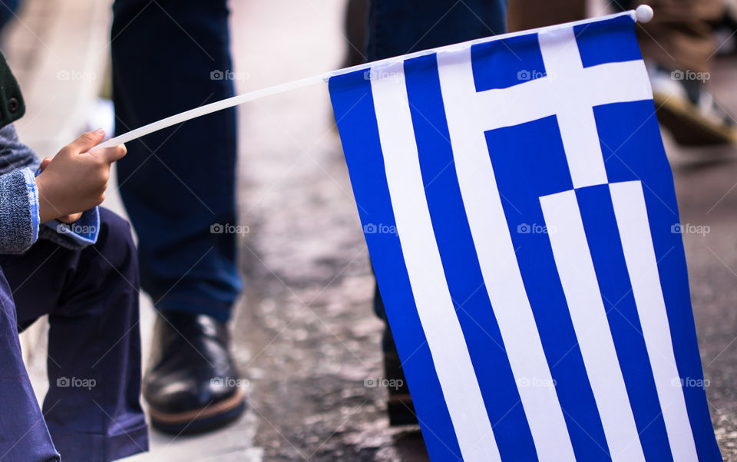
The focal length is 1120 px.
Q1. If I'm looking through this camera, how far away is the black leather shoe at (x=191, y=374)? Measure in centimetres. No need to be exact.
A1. Around 115 cm.

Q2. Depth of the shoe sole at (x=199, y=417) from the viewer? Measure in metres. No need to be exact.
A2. It's roughly 1.14 m from the lens.

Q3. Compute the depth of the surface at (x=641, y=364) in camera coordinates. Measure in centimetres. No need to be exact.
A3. Roughly 90 cm.

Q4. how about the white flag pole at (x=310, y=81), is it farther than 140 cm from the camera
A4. no

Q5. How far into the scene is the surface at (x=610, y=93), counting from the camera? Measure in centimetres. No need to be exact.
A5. The surface at (x=610, y=93) sits about 90 cm away.

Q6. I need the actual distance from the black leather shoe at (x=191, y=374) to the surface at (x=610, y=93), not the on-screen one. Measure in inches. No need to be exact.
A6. Just about 21 in.

